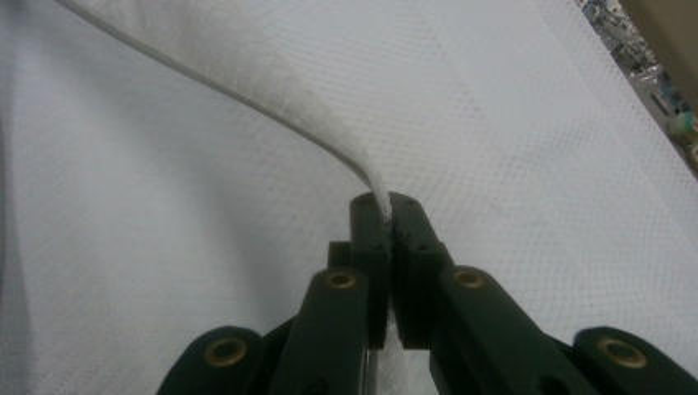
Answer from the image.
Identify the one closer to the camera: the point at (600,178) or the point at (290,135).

The point at (290,135).

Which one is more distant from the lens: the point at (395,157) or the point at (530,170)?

The point at (530,170).

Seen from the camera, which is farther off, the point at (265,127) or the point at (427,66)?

The point at (427,66).

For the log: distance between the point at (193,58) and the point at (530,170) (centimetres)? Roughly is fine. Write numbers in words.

Twenty-one centimetres.

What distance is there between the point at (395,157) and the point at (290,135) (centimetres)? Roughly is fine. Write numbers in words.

Six centimetres.

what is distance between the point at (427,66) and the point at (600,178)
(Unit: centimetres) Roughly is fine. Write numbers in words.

Fifteen centimetres.

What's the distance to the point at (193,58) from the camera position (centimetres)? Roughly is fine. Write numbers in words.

Seventeen centimetres.

